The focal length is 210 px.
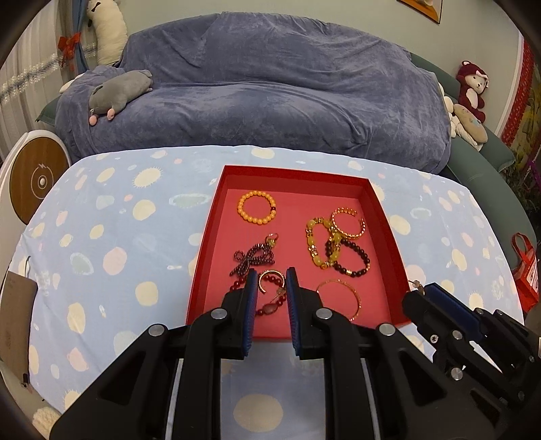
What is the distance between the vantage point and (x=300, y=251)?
278mm

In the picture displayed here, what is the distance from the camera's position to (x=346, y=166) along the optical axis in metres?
0.430

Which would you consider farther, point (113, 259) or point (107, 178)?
point (107, 178)

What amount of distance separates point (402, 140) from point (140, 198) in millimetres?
1065

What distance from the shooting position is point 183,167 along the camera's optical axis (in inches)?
15.18

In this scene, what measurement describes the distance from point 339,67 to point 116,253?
1327 mm

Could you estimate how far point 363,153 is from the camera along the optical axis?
2.806 ft

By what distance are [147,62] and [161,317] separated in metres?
1.534

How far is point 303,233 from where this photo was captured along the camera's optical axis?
299 mm

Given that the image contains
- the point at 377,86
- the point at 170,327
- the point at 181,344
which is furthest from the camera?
the point at 377,86

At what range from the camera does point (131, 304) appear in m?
0.204

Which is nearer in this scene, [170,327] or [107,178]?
[170,327]

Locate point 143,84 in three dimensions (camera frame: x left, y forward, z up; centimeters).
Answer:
(72.9, 83.6, 77.7)

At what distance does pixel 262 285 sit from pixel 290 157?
28.8cm

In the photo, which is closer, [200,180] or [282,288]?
[282,288]

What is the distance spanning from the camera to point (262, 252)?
269 mm

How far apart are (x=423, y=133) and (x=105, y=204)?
1.320 meters

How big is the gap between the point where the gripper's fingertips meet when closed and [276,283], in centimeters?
12.2

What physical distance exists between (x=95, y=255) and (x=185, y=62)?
50.39 inches

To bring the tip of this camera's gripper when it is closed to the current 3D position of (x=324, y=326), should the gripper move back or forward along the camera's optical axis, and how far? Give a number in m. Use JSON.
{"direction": "back", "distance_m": 0.060}

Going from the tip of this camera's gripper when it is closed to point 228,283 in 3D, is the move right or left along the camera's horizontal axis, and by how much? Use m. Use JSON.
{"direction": "left", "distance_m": 0.051}

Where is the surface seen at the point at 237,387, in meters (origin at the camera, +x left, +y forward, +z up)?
(0.035, 0.162, -0.173)

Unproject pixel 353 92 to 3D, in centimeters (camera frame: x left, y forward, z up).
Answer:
(-47.5, 96.5, 73.2)

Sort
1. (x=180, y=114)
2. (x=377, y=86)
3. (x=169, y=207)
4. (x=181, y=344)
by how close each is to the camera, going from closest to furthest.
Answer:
(x=181, y=344) < (x=169, y=207) < (x=180, y=114) < (x=377, y=86)

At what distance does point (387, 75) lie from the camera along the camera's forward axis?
90.9 centimetres

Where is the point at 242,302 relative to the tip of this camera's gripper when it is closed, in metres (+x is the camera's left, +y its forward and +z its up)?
(0.013, -0.042, -0.003)

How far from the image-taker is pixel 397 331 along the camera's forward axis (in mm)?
60
